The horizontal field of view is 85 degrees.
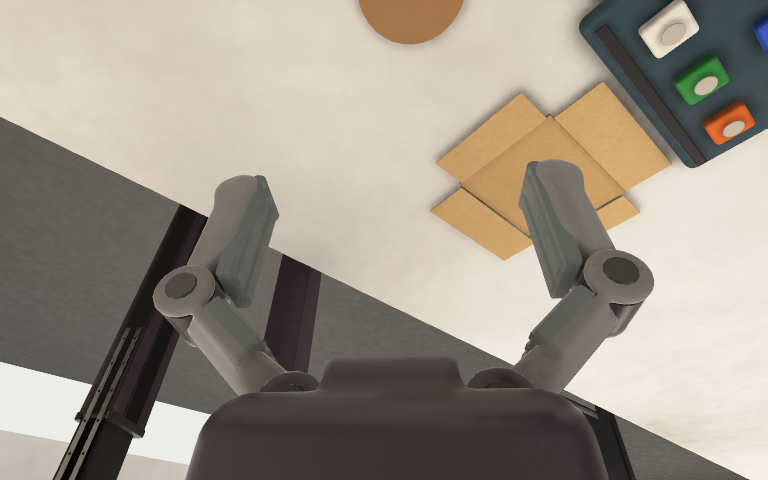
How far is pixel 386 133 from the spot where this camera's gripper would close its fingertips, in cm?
40.7

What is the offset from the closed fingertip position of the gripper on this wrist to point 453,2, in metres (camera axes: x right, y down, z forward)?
(0.062, -0.207, 0.275)

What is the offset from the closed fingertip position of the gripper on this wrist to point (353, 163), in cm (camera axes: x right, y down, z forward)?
(-4.3, -8.4, 42.5)

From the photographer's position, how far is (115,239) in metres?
1.83

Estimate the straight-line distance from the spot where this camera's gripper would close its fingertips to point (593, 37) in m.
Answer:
0.39

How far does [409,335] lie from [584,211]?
239.8 centimetres

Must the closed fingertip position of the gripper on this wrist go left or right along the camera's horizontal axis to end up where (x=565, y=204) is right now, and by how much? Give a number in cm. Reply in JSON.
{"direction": "right", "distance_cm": 3.9}

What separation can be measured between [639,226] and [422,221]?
1.057 feet

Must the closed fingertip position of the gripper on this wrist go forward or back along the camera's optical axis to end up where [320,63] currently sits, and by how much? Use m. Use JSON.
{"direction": "forward", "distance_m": 0.326}

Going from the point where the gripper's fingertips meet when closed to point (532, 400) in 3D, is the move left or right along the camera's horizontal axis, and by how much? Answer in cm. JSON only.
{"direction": "right", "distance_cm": 1.7}

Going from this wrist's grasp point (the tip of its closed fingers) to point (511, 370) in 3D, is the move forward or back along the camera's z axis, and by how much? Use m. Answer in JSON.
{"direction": "back", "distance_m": 0.046}

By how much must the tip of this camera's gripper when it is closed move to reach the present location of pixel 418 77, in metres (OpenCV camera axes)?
(0.034, -0.161, 0.337)

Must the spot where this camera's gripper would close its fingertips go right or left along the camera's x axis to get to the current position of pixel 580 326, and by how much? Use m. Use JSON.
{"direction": "right", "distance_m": 0.033}

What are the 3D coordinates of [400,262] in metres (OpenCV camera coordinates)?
(0.027, 0.037, 0.697)

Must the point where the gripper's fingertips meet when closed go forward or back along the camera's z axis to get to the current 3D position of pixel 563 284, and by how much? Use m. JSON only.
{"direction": "back", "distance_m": 0.024}

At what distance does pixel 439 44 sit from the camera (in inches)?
16.89

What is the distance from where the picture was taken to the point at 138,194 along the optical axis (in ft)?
5.35

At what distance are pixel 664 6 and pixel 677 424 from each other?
1.32 meters

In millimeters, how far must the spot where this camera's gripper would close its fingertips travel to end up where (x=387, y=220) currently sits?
504

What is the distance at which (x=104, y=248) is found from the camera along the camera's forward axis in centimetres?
187.7
